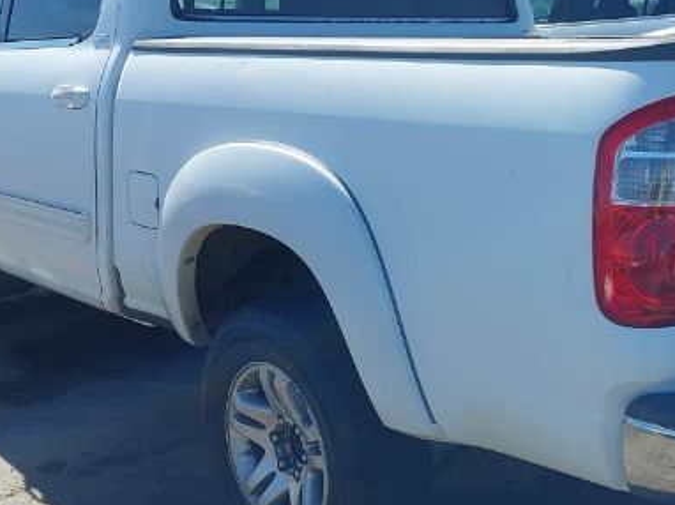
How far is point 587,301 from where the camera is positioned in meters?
2.59

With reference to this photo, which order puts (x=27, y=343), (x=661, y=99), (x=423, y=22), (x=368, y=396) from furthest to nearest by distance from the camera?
(x=27, y=343)
(x=423, y=22)
(x=368, y=396)
(x=661, y=99)

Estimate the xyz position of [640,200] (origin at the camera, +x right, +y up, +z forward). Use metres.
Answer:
(0.65, 0.11, 2.53)

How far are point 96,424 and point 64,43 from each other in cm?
164

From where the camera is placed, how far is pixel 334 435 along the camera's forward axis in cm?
332

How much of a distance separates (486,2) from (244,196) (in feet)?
7.09

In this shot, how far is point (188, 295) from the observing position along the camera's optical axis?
3.89 m

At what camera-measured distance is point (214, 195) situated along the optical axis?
351 cm

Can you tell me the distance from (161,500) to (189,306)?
0.91 metres

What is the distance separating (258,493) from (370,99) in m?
1.34

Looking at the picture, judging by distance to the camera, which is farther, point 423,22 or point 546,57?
point 423,22

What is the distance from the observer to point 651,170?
8.29 ft

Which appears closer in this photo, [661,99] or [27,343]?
[661,99]

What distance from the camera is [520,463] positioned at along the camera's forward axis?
4517mm

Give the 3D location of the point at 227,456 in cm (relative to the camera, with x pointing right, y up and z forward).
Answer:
(-34, -64, 386)

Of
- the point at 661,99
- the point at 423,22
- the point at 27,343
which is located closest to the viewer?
the point at 661,99

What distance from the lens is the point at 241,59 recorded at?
363 centimetres

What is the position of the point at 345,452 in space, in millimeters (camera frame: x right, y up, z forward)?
(24, -544, 3310)

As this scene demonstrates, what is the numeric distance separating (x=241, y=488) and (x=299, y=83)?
1289mm

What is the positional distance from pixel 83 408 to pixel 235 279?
1786 mm

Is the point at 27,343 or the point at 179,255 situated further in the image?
the point at 27,343

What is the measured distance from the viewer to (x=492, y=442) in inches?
116

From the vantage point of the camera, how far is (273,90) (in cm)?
343
